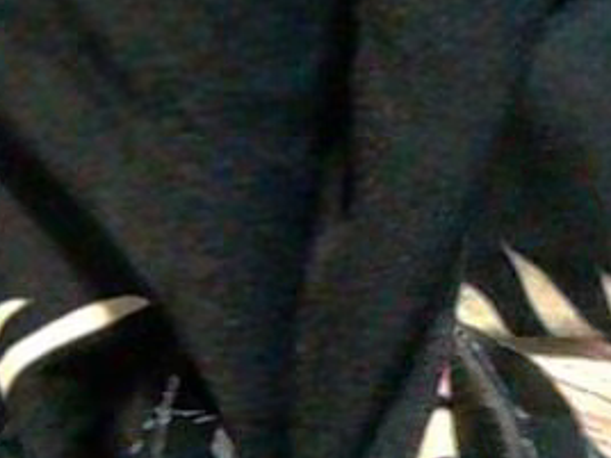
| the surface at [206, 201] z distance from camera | 8.5cm |
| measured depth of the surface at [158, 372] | 9.8cm |
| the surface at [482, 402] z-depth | 9.3cm |
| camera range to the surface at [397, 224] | 8.1cm |
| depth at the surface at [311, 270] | 8.5cm |
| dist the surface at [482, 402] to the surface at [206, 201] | 3.4cm |
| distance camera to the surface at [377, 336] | 8.4cm |
